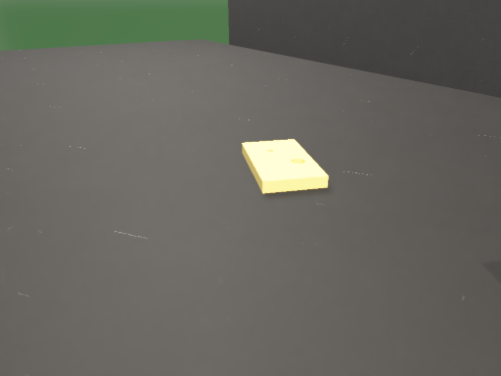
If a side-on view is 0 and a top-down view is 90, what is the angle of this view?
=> 25 degrees
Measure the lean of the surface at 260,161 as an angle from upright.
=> 90 degrees
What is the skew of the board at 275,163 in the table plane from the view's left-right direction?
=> 79 degrees
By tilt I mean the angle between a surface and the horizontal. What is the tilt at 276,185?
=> 88 degrees
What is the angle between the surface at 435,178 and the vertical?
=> 90 degrees
